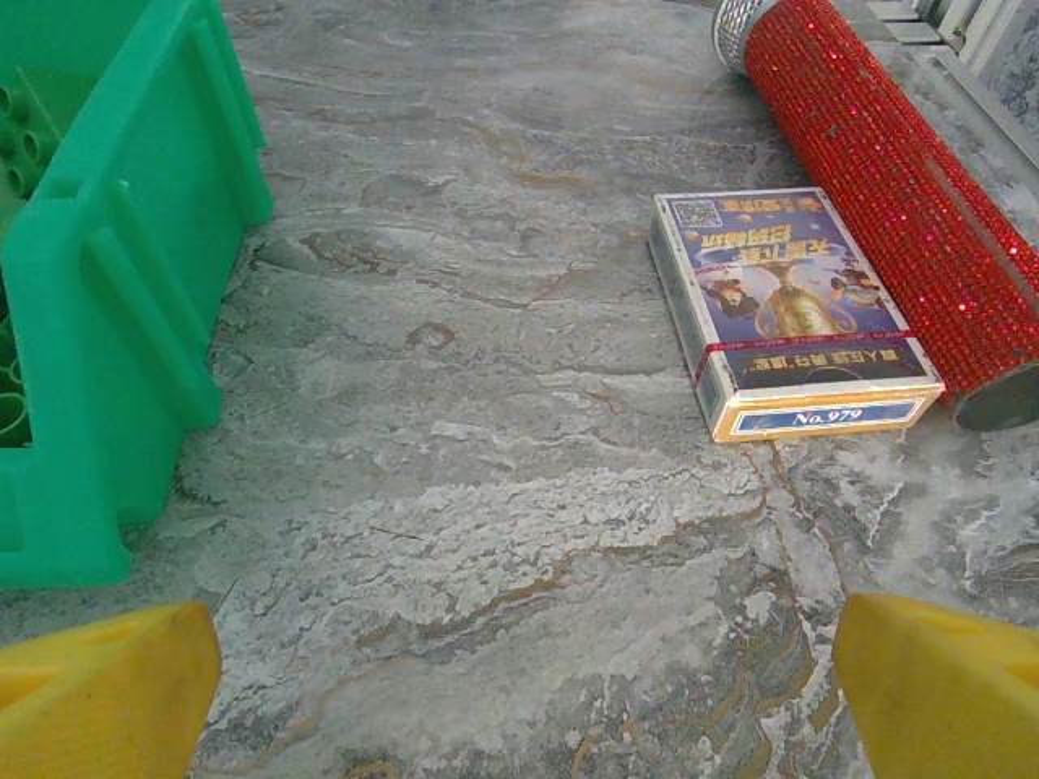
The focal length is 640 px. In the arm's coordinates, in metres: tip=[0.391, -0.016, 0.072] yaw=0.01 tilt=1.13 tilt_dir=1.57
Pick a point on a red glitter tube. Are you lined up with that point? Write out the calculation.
Red glitter tube: at (958, 268)
Going straight down, the gripper lands at: (528, 717)
Offset right in the picture ≈ 0.119 m
Offset up in the picture ≈ 0.100 m
Picture right, in the arm's axes = (cos(yaw), sin(yaw)) = (cos(0.01), sin(0.01)) = (1.000, 0.010)
Picture up, in the arm's axes = (-sin(yaw), cos(yaw)) = (-0.010, 1.000)
Move = offset right × picture right + offset up × picture up = 0.119 × (1.000, 0.010) + 0.100 × (-0.010, 1.000) = (0.118, 0.101) m
Target = tip + move = (0.391, -0.016) + (0.118, 0.101) = (0.509, 0.085) m
Distance to move = √(0.118² + 0.101²) = 0.155 m
Lined up (within 0.02 m)? 0.155 ≥ 0.02, so no
